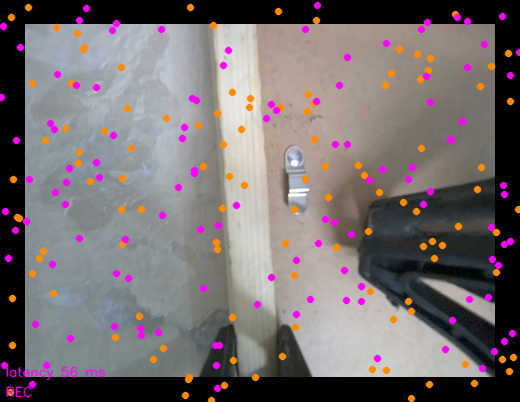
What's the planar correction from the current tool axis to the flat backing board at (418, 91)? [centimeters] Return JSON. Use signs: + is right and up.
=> {"right_cm": 7.6, "up_cm": 7.5}
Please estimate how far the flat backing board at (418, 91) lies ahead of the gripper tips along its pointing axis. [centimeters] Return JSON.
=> {"result_cm": 6.1}
